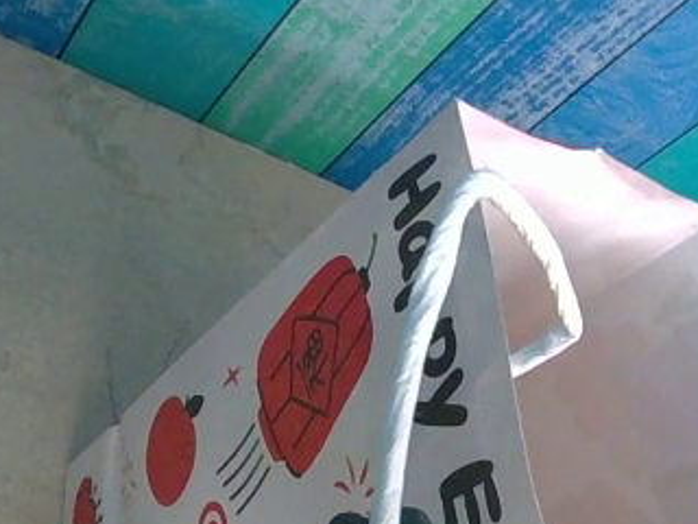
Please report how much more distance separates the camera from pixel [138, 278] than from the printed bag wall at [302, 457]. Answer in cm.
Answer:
approx. 22.8 cm
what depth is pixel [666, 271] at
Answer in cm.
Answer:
approx. 26.3 cm
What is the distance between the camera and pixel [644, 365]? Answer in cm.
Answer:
approx. 26.5 cm
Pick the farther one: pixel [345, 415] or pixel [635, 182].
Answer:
pixel [635, 182]
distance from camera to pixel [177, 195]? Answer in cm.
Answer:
approx. 49.1 cm
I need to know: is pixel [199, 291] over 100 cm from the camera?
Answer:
no
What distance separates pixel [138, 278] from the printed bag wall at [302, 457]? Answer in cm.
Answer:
approx. 25.1 cm
